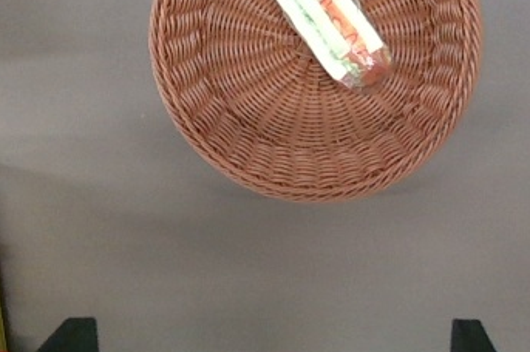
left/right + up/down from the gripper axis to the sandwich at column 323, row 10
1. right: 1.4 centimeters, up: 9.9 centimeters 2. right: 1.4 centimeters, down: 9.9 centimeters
1. right: 1.4 centimeters, up: 9.9 centimeters
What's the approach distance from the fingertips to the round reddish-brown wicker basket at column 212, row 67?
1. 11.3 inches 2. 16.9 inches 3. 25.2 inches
2. 16.9 inches
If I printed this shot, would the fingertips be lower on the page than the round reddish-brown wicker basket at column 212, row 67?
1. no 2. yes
2. yes
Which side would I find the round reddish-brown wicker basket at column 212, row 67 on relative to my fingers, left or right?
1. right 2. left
2. left
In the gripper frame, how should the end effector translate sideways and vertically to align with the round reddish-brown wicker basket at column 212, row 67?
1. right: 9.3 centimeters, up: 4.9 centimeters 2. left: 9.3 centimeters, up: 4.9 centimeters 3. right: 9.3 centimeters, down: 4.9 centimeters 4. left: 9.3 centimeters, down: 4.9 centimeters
2. left: 9.3 centimeters, up: 4.9 centimeters
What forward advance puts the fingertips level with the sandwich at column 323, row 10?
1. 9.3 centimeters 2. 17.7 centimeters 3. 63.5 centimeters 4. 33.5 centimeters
4. 33.5 centimeters
